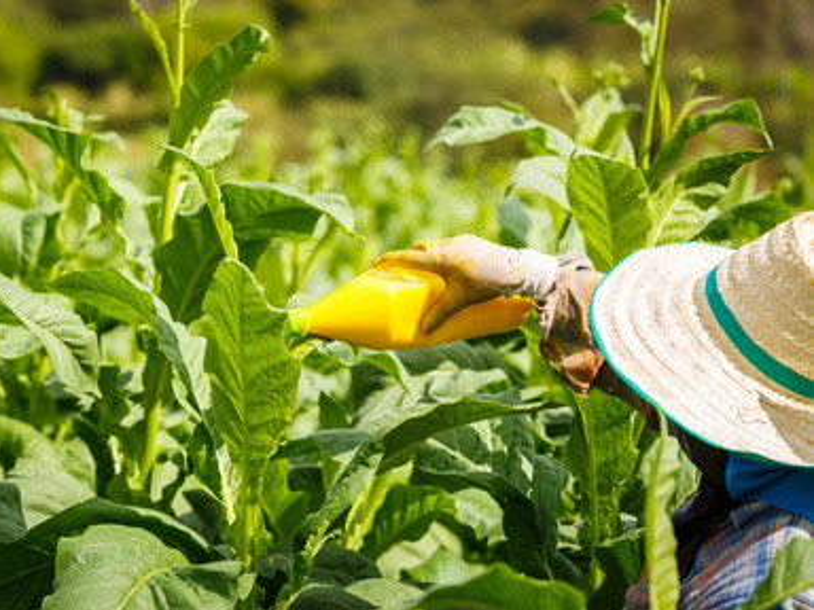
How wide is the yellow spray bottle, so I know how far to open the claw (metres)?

~0.09 metres.

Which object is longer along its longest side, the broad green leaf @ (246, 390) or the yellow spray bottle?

The broad green leaf.

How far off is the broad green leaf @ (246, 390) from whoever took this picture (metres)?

~1.65 metres.

